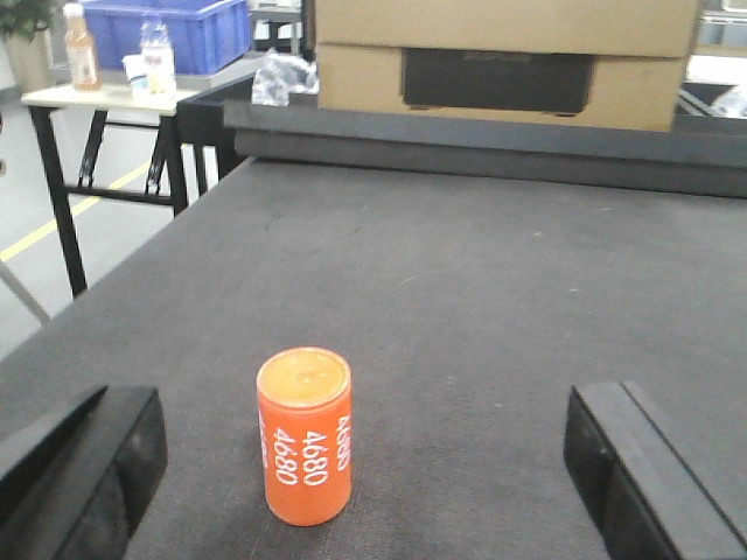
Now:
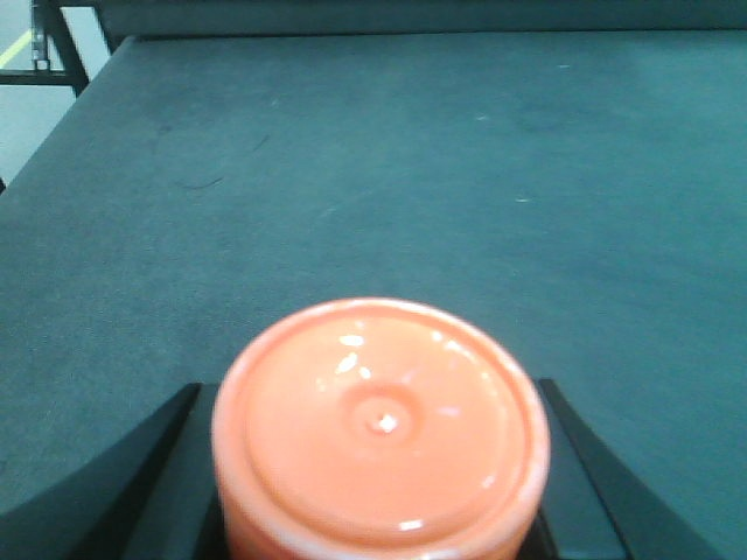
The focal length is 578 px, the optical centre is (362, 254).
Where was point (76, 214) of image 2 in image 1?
[203, 261]
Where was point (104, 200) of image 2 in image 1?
[226, 254]
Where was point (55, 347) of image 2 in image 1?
[184, 340]
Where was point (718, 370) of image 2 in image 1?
out of view
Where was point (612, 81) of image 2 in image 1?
[649, 222]
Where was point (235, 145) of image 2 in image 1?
[332, 231]
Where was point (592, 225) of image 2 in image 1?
[634, 312]
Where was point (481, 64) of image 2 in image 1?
[537, 201]
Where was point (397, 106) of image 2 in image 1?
[466, 220]
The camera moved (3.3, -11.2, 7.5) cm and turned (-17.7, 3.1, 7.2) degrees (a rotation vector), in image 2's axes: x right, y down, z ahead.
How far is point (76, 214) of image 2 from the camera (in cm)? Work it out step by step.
Same point in image 1: (203, 261)
Lens distortion: small
Corrected for the turn = (203, 261) rotated by (17.7, -3.1, -7.2) degrees = (152, 100)
Disparity in y = 100 − 214 = -114 px
Pixels from centre = 100 − 254 = -154 px
Depth = (focal length × move down − pixels from centre × move ahead) / disparity = (578 × (-11.2) − (-154) × 7.5) / (-114) = (-6473.6 − (-1155)) / (-114) = -5318.6 / (-114) = 46.7 cm
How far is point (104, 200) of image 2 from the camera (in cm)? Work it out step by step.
Same point in image 1: (226, 254)
Lens distortion: small
Corrected for the turn = (226, 254) rotated by (17.7, -3.1, -7.2) degrees = (175, 89)
Disparity in y = 89 − 200 = -111 px
Pixels from centre = 89 − 254 = -165 px
Depth = (focal length × move down − pixels from centre × move ahead) / disparity = (578 × (-11.2) − (-165) × 7.5) / (-111) = (-6473.6 − (-1237.5)) / (-111) = -5236.1 / (-111) = 47.2 cm
